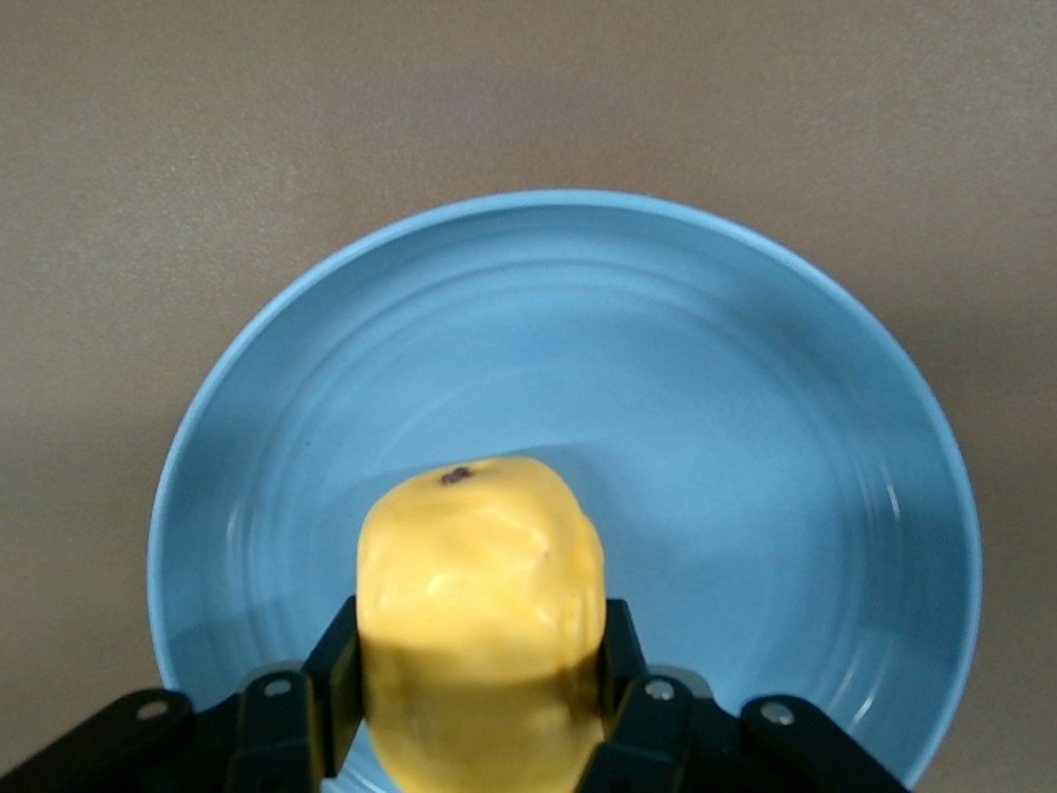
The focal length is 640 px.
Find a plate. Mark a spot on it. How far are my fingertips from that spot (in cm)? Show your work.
Where the fingertips would meet: at (490, 631), depth ≈ 16.4 cm
Plate: at (753, 446), depth ≈ 16.3 cm
Ahead = object depth − fingertip depth = 16.3 − 16.4 = -0.1 cm
Right of the fingertips ≈ 6.7 cm
Down from the fingertips ≈ -4.8 cm
Total distance = √(ahead² + right² + down²) = √((-0.1)² + 6.7² + (-4.8)²) = 8.2 cm
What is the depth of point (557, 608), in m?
0.13
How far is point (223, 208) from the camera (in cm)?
16.1
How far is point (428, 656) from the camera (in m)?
0.13
